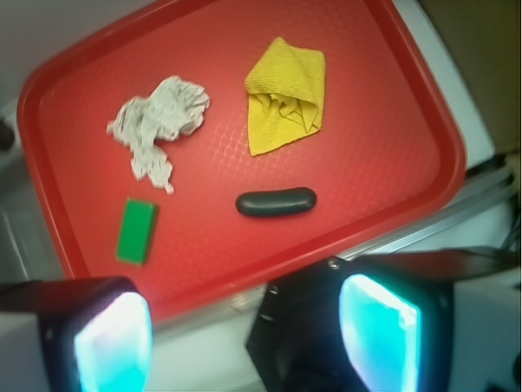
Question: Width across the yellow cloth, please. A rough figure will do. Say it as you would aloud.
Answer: seven centimetres

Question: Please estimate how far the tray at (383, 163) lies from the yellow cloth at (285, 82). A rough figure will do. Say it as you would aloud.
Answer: twelve centimetres

